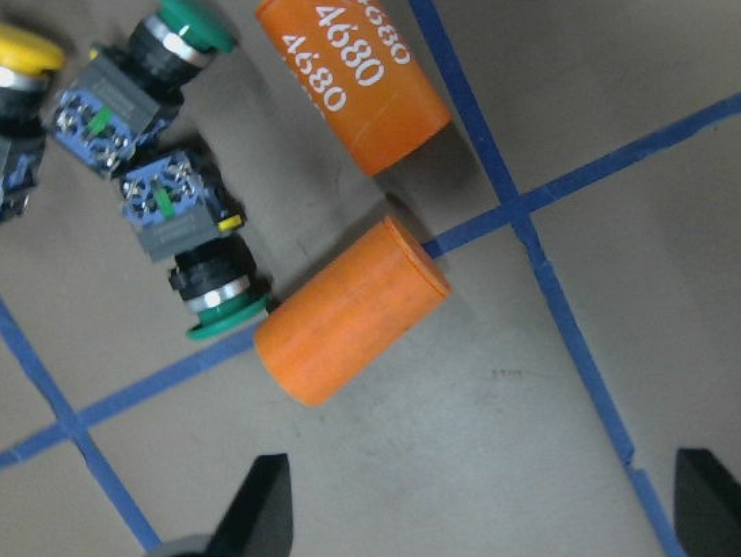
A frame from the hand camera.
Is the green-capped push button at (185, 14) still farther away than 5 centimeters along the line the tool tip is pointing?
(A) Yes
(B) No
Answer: A
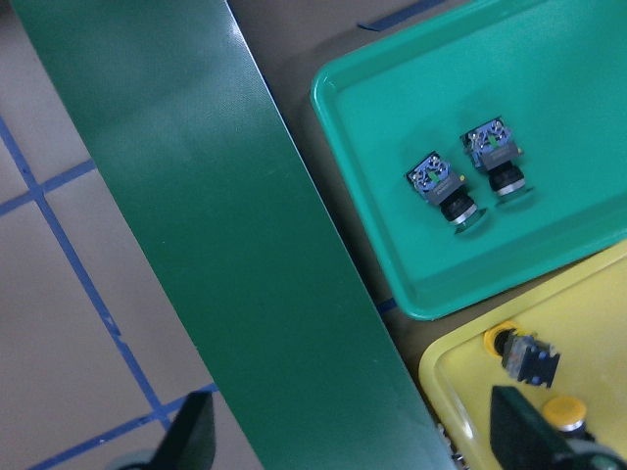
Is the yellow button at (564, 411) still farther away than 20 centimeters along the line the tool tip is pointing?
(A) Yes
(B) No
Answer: A
